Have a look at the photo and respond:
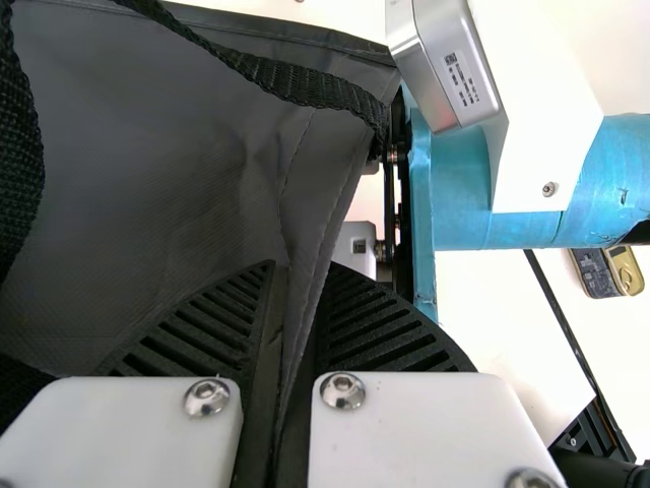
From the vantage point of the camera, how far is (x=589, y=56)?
636 mm

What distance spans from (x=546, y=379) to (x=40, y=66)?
1.871 ft

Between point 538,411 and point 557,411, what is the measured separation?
0.032 meters

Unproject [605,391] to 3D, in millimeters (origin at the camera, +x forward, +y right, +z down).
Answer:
(505, 361, 198)

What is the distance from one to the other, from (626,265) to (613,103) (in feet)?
0.928

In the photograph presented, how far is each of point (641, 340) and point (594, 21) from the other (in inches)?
19.36

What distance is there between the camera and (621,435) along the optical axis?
0.490 metres

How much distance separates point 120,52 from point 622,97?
0.703 meters

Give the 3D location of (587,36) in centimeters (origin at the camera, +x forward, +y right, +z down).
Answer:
(63.2, 42.3, -32.4)

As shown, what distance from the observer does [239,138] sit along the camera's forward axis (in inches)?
10.62

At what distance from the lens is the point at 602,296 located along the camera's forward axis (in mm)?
518

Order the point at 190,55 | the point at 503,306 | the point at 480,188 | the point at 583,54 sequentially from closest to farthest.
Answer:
the point at 480,188 < the point at 190,55 < the point at 503,306 < the point at 583,54

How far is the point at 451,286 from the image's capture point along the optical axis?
434 millimetres

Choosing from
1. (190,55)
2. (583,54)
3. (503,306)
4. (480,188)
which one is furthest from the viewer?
(583,54)

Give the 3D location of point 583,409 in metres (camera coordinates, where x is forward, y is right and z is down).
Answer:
(0.478, 0.315, 0.209)

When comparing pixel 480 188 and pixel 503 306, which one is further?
pixel 503 306

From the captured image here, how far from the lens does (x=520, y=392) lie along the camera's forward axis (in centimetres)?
44.0

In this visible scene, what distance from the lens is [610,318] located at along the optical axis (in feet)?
1.796

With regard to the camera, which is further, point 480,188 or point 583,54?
point 583,54

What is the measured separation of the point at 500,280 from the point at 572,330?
5.30 inches

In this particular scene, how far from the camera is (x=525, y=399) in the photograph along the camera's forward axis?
0.441 meters

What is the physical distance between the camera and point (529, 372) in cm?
45.4
